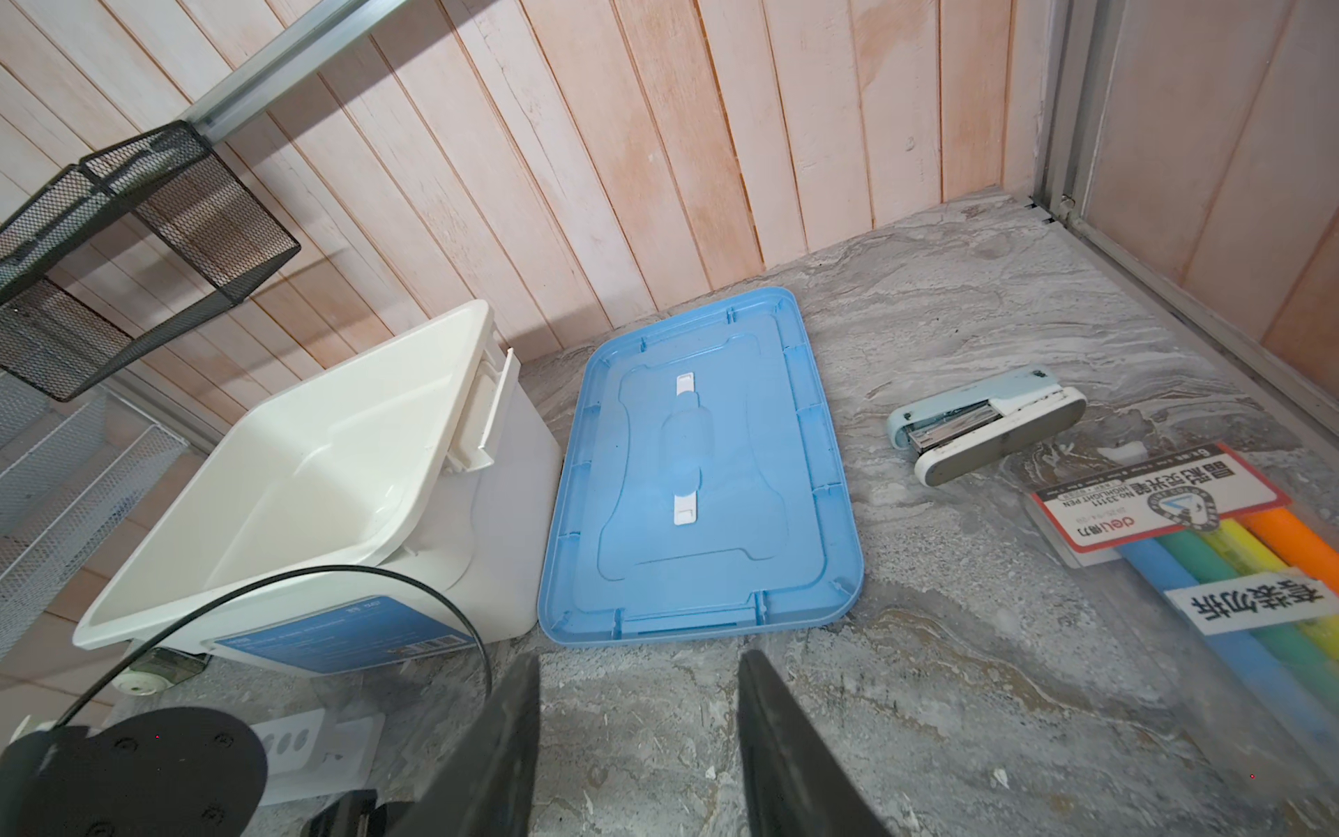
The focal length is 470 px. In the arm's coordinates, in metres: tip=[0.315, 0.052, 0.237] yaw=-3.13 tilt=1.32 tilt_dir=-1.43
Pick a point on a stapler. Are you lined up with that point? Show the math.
Stapler: pixel (969, 425)
Spot straight below the gripper: (825, 836)
Error right in the picture ~ 0.152 m
Error up in the picture ~ 0.183 m
Picture right, in the arm's axes = (cos(yaw), sin(yaw)) = (cos(-3.13), sin(-3.13)) = (-1.000, -0.012)
Picture up, in the arm's axes = (-sin(yaw), cos(yaw)) = (0.012, -1.000)
Move = error right * picture right + error up * picture up = 0.152 * (-1.000, -0.012) + 0.183 * (0.012, -1.000) = (-0.150, -0.185) m
Goal = tip + move = (0.315, 0.052) + (-0.150, -0.185) = (0.165, -0.133) m
Length of the move = sqrt((-0.150)**2 + (-0.185)**2) = 0.238 m
Lined up (within 0.02 m)? 0.238 >= 0.02, so no
